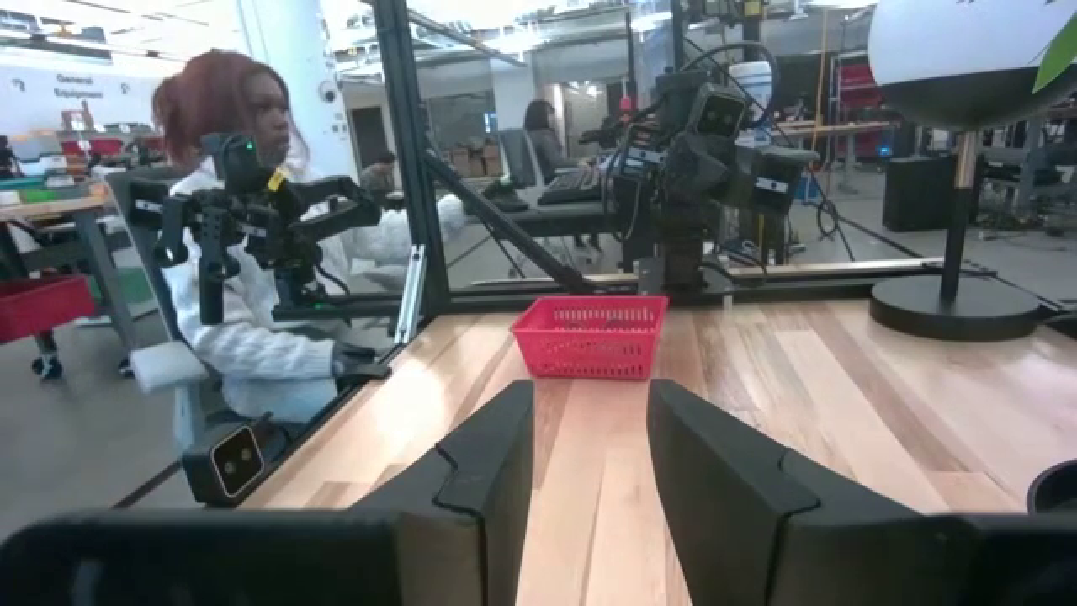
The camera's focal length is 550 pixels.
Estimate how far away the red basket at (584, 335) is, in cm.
55.0
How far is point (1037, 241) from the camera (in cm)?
333.0
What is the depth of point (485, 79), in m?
4.432
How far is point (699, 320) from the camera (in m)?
0.692
